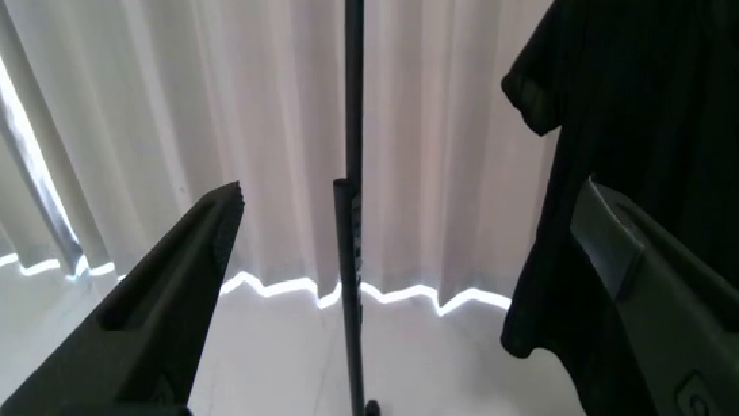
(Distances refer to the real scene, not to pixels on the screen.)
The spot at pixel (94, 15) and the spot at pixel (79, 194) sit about 23.6 in from each other.
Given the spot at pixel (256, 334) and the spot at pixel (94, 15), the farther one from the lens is the spot at pixel (256, 334).
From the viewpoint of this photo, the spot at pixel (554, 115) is 24.9 in away.
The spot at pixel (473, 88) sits 42.5 in from the camera.
